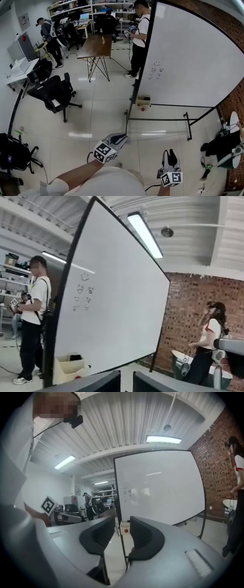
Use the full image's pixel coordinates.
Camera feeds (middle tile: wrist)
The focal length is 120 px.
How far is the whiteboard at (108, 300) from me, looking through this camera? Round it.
The whiteboard at (108, 300) sits about 0.6 metres away.
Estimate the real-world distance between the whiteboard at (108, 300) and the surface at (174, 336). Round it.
Estimated: 2.3 metres.
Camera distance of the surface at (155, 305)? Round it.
It's roughly 1.1 metres from the lens.
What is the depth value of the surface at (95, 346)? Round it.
The camera is 0.5 metres from the surface at (95, 346).
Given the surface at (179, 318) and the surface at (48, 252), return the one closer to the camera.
That's the surface at (179, 318).
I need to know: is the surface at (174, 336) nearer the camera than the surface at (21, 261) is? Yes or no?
yes
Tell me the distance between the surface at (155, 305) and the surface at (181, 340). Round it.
They're about 1.8 metres apart.
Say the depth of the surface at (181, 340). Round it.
It's roughly 2.2 metres from the lens.
